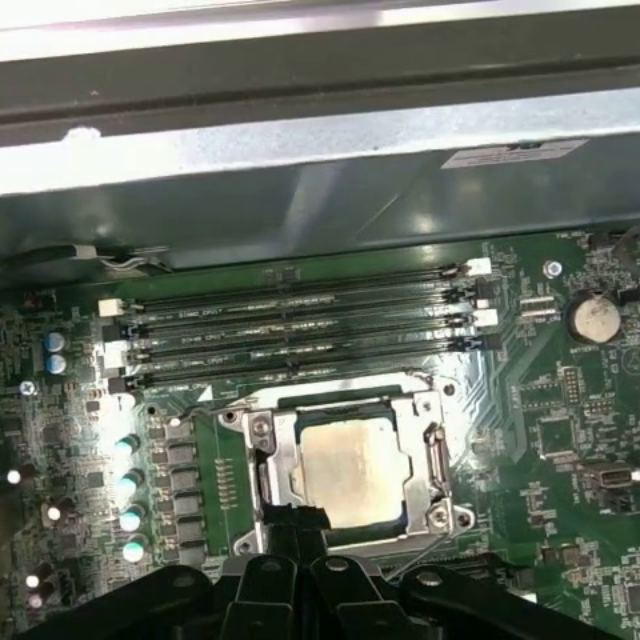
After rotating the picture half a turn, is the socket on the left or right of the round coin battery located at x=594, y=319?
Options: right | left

right

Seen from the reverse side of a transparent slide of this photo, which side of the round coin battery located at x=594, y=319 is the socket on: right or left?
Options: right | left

right

